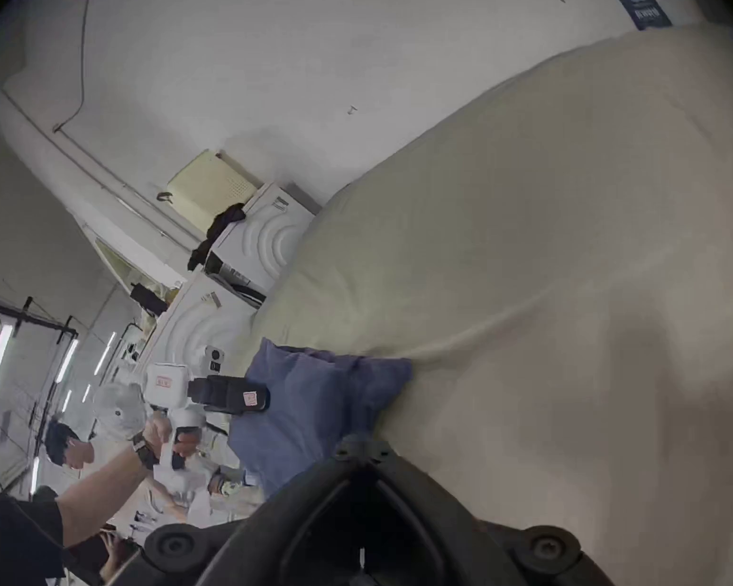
**Camera-to-pixel <560, 297> range? In meters, please.**
0.168 metres.

**Depth of pixel <165, 316> from the viewer? In meters, please.**
0.906 metres.

**Do you think pixel <139, 260> or pixel <337, 209> is closer to the camera?**
Pixel <337, 209>.

**Seen from the camera, which is farther off, pixel <462, 158> or pixel <237, 166>?**
Pixel <237, 166>.

